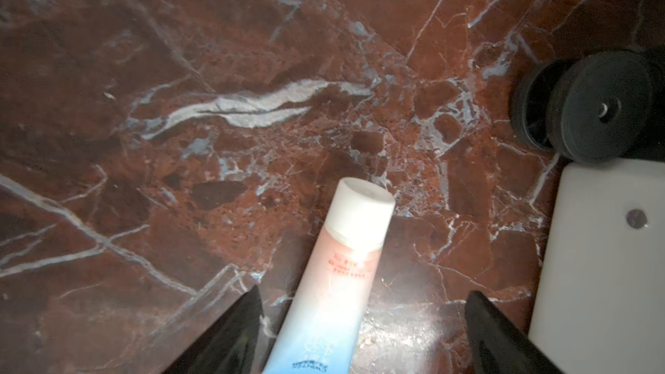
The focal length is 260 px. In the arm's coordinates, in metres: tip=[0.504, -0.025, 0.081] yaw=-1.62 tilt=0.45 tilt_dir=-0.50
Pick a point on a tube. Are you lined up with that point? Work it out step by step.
Tube: at (309, 360)
Spot straight below the gripper: (345, 262)
Offset right in the picture ~ -0.019 m
Offset up in the picture ~ -0.064 m
Picture right, in the arm's axes = (cos(yaw), sin(yaw)) = (cos(-1.62), sin(-1.62)) = (-0.049, -0.999)
Picture up, in the arm's axes = (-sin(yaw), cos(yaw)) = (0.999, -0.049)
Move = offset right * picture right + offset up * picture up = -0.019 * (-0.049, -0.999) + (-0.064) * (0.999, -0.049) = (-0.063, 0.022) m
Target = tip + move = (0.504, -0.025) + (-0.063, 0.022) = (0.441, -0.003) m
Length of the move = sqrt((-0.063)**2 + 0.022**2) = 0.067 m
Lined up (within 0.02 m)? 0.067 >= 0.02, so no
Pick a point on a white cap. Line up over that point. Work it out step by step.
White cap: at (362, 205)
Spot straight below the gripper: (345, 262)
Offset right in the picture ~ 0.008 m
Offset up in the picture ~ 0.027 m
Picture right, in the arm's axes = (cos(yaw), sin(yaw)) = (cos(-1.62), sin(-1.62)) = (-0.049, -0.999)
Picture up, in the arm's axes = (-sin(yaw), cos(yaw)) = (0.999, -0.049)
Move = offset right * picture right + offset up * picture up = 0.008 * (-0.049, -0.999) + 0.027 * (0.999, -0.049) = (0.027, -0.009) m
Target = tip + move = (0.504, -0.025) + (0.027, -0.009) = (0.531, -0.034) m
Length of the move = sqrt(0.027**2 + (-0.009)**2) = 0.028 m
Lined up before moving (within 0.02 m)? 0.028 >= 0.02, so no
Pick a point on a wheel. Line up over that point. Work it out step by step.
Wheel: at (529, 101)
Spot straight below the gripper: (345, 262)
Offset right in the picture ~ 0.122 m
Offset up in the picture ~ 0.080 m
Picture right, in the arm's axes = (cos(yaw), sin(yaw)) = (cos(-1.62), sin(-1.62)) = (-0.049, -0.999)
Picture up, in the arm's axes = (-sin(yaw), cos(yaw)) = (0.999, -0.049)
Move = offset right * picture right + offset up * picture up = 0.122 * (-0.049, -0.999) + 0.080 * (0.999, -0.049) = (0.074, -0.126) m
Target = tip + move = (0.504, -0.025) + (0.074, -0.126) = (0.578, -0.151) m
Length of the move = sqrt(0.074**2 + (-0.126)**2) = 0.146 m
Lined up before moving (within 0.02 m)? 0.146 >= 0.02, so no
